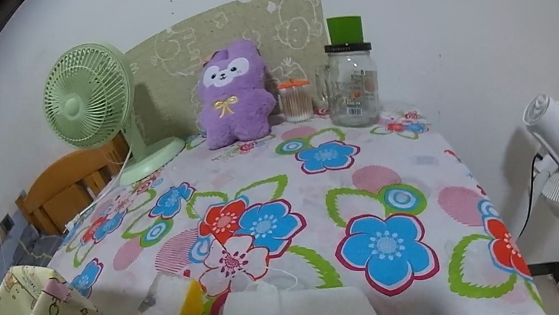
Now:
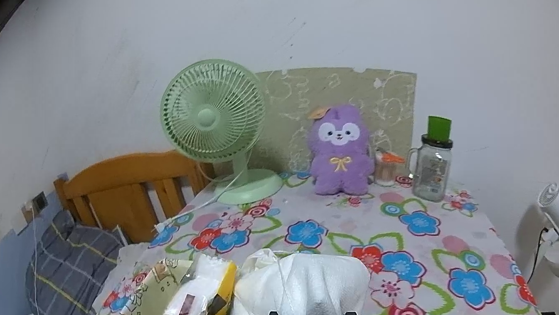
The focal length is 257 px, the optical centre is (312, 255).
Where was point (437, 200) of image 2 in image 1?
[364, 125]
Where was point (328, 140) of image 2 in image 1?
[211, 84]
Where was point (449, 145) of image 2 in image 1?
[366, 47]
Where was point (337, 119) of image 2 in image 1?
[225, 59]
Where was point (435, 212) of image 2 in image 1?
[357, 140]
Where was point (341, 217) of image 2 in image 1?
[219, 171]
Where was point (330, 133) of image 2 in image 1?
[213, 76]
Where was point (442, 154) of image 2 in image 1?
[359, 61]
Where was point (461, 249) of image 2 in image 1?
[384, 183]
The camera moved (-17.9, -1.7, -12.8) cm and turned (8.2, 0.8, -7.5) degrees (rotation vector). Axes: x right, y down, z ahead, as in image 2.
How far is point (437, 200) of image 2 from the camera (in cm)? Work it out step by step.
Same point in image 1: (364, 125)
Lens distortion: too large to triangulate
Estimated depth ≈ 51.7 cm
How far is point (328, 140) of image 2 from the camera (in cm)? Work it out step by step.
Same point in image 1: (211, 84)
Lens distortion: too large to triangulate
Estimated depth ≈ 51.7 cm
